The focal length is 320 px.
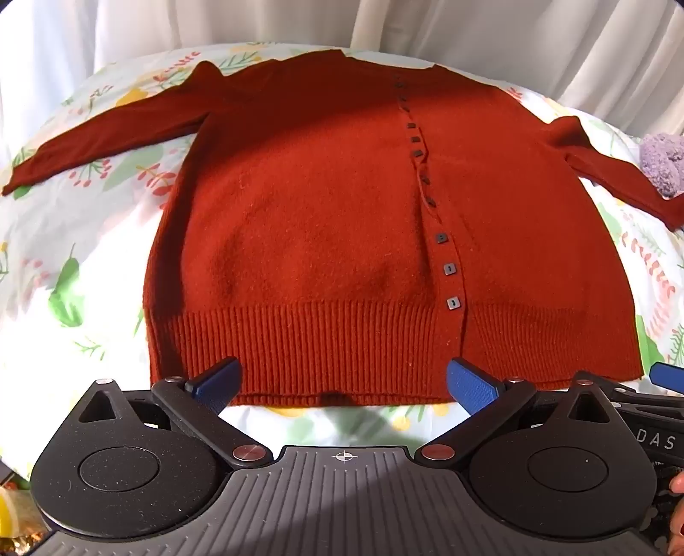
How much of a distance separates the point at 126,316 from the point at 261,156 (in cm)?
21.6

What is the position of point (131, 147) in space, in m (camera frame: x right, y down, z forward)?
(-0.277, -0.177, 0.326)

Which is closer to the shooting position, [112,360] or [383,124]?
[112,360]

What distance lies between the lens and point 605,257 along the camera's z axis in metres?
0.310

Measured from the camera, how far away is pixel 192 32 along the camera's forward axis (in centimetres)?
43.5

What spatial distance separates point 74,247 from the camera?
0.251 m

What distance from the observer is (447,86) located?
44.5cm

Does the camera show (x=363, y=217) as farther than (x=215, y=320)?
Yes

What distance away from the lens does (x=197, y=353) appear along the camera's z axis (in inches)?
9.00

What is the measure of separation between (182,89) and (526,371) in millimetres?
573

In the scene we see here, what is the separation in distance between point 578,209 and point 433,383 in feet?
1.059

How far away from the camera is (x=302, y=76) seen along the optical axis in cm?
41.1

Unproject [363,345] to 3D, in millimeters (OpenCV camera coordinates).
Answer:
(15, 48, 242)

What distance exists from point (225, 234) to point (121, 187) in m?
0.160

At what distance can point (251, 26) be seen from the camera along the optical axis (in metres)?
0.448

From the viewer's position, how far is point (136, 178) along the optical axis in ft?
0.980

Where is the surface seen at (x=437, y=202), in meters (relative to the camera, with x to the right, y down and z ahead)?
(0.097, -0.083, 0.317)

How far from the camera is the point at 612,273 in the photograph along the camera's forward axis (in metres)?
0.300

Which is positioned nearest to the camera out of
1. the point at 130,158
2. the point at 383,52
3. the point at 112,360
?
the point at 112,360

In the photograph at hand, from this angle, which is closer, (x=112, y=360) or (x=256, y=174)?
(x=112, y=360)

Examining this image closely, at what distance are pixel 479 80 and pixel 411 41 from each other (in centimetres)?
16.4

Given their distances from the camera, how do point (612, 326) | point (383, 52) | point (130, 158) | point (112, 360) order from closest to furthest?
point (112, 360), point (612, 326), point (130, 158), point (383, 52)

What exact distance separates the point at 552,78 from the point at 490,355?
2.153ft
